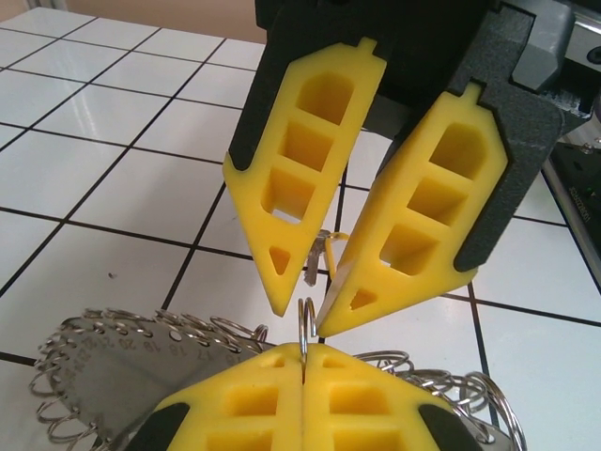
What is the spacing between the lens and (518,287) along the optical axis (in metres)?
0.271

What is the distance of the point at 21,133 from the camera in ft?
1.121

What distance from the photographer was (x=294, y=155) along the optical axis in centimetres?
9.4

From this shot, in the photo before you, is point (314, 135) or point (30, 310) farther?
point (30, 310)

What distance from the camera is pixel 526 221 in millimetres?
322

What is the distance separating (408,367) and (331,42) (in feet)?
0.655

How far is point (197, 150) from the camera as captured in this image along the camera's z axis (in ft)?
1.145

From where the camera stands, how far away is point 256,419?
0.199ft

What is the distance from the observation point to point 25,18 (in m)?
0.529

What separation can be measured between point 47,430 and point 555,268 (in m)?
0.346

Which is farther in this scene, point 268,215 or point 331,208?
point 331,208

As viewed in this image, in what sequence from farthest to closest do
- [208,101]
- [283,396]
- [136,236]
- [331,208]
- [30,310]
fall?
[208,101] > [331,208] > [136,236] > [30,310] > [283,396]

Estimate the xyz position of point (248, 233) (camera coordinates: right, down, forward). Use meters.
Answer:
(-0.012, 0.001, 0.086)

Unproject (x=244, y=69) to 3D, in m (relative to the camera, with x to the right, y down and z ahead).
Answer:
(-0.070, -0.206, 0.482)

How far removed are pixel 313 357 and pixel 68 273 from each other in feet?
0.733

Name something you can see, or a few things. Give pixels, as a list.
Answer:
- keyring (303, 338)

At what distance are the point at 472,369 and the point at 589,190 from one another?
0.775 feet

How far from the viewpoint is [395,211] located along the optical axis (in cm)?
8.3
